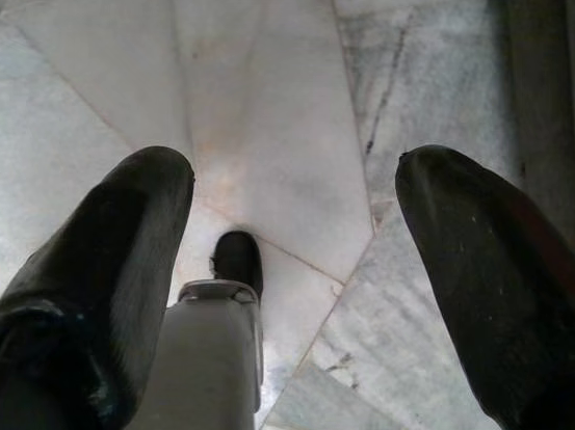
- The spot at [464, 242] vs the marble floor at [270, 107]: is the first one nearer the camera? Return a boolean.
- True
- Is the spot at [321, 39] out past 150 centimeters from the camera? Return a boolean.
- False
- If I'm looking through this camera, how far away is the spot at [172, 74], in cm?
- 61.9 centimeters.
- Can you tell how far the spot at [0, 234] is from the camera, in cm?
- 61.6 centimeters.
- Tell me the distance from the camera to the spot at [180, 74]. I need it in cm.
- 62.0 centimeters.
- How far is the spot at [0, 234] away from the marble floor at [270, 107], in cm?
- 44.0 centimeters.
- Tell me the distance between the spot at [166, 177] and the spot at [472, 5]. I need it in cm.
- 71.6 centimeters.
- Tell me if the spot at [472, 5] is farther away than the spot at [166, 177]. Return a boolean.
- True
